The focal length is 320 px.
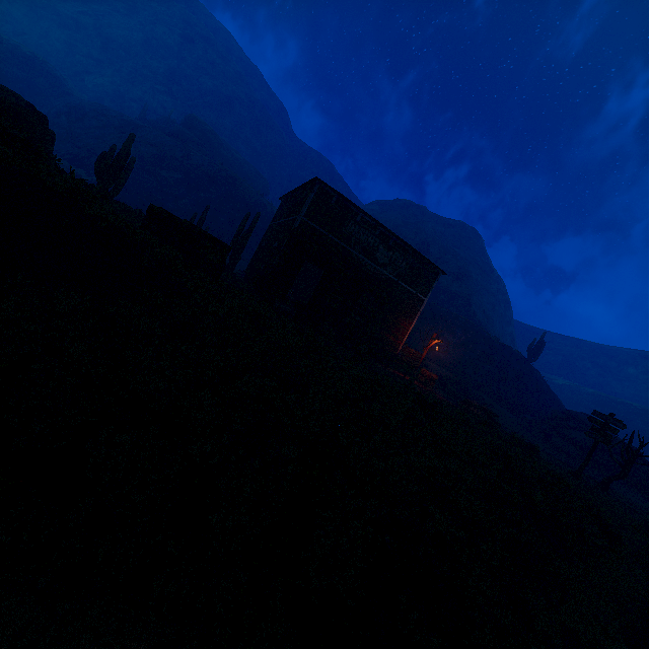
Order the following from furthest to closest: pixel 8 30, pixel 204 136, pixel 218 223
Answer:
1. pixel 8 30
2. pixel 204 136
3. pixel 218 223

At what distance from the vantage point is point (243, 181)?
160 feet

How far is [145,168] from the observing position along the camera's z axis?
4125 centimetres

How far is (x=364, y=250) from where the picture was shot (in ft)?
62.9

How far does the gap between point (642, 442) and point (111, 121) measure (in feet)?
210

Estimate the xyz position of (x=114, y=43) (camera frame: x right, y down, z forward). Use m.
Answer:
(-46.08, -61.62, 71.06)

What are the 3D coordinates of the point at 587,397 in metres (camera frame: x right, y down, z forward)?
(48.15, 13.27, 59.38)

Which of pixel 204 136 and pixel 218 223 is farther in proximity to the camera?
pixel 204 136

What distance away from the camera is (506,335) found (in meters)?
55.7

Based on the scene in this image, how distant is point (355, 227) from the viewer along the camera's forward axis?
18.6 meters

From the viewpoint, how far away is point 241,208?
4475 centimetres

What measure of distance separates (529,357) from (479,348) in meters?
8.74

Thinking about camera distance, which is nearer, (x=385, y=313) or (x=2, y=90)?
(x=2, y=90)

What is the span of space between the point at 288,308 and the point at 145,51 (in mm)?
97326

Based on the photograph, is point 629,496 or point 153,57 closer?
point 629,496

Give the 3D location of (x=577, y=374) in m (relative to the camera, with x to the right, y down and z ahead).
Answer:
(61.94, 12.29, 79.44)

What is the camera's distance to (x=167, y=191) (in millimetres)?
40719

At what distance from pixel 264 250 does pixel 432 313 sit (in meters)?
24.2

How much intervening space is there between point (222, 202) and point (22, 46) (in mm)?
45981

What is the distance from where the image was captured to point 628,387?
7244 cm

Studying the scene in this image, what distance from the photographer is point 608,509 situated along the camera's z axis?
1200 centimetres

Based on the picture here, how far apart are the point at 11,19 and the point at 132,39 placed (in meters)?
21.8

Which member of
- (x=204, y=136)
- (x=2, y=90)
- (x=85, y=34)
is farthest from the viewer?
(x=85, y=34)
